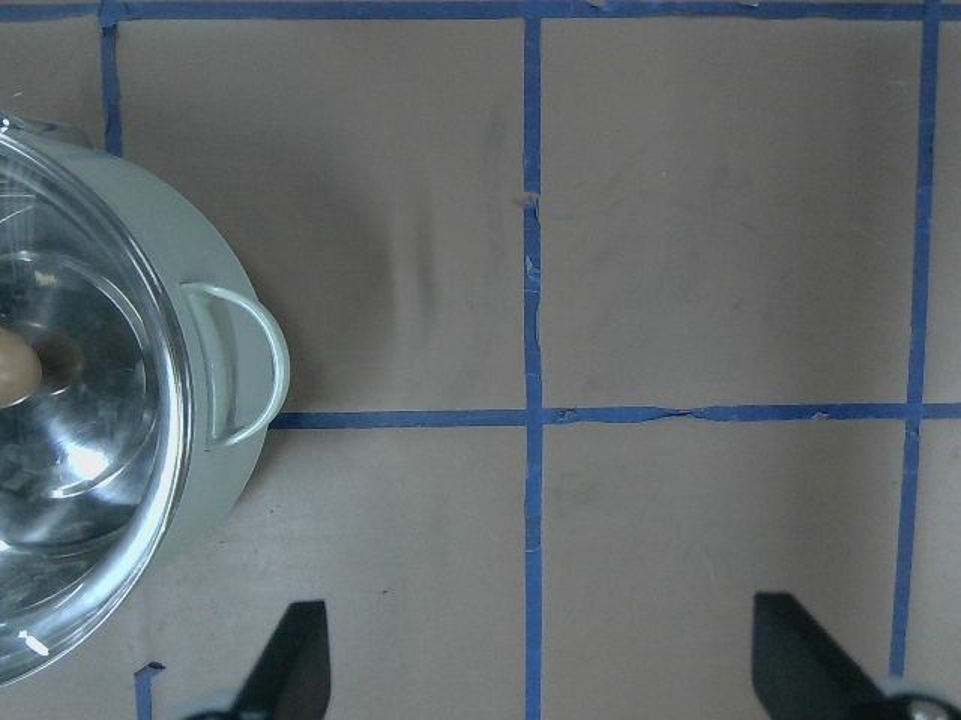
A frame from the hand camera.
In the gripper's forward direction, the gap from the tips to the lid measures 22 centimeters.
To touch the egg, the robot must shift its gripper 24 centimeters to the left, 3 centimeters up and 18 centimeters forward.
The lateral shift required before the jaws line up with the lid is 22 centimeters to the left.
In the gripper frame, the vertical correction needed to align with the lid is 3 centimeters up.
